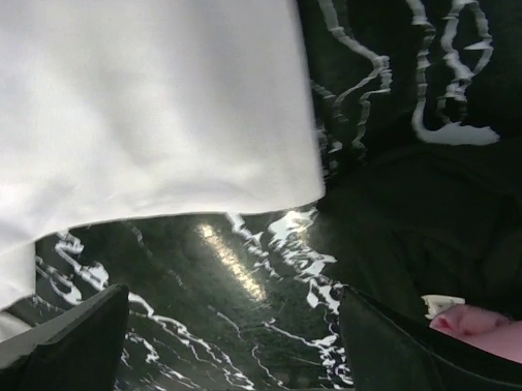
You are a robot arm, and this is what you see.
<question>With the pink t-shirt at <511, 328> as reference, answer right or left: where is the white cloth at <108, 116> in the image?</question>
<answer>left</answer>
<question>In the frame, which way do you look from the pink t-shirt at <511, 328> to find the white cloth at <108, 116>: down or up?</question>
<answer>up</answer>
